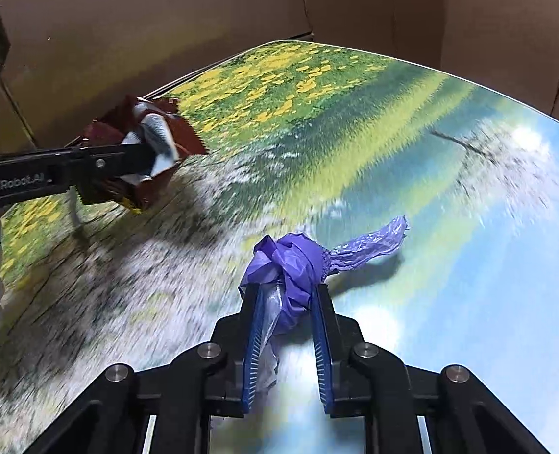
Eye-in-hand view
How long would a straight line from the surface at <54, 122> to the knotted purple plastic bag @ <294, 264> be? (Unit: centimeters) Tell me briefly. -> It comes to 48.1 centimetres.
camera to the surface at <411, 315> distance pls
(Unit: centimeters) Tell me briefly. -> 13.2 centimetres, roughly.
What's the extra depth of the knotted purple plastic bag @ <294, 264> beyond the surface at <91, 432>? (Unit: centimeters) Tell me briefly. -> About 7.0 centimetres further away.
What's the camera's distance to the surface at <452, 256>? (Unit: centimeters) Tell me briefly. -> Roughly 14.6 centimetres from the viewpoint.
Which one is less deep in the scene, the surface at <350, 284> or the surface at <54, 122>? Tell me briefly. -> The surface at <350, 284>.
